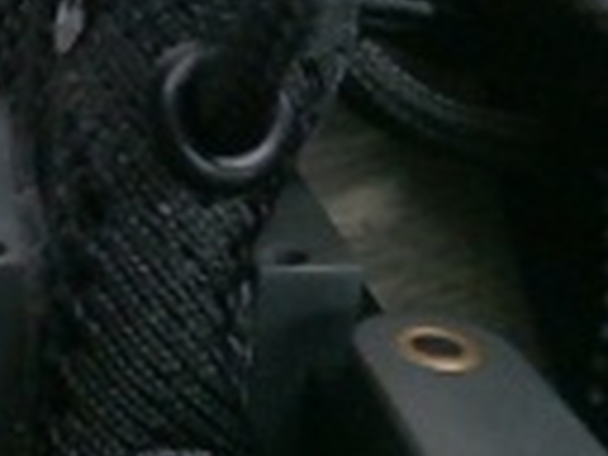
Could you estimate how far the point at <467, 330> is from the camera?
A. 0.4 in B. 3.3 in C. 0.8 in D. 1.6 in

B

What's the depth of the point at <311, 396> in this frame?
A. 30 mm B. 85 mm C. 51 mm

B

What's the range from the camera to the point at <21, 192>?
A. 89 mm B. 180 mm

A

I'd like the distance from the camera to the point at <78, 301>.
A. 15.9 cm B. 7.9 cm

B

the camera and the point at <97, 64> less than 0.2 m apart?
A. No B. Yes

B

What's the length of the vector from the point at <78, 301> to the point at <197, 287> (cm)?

0.9 cm

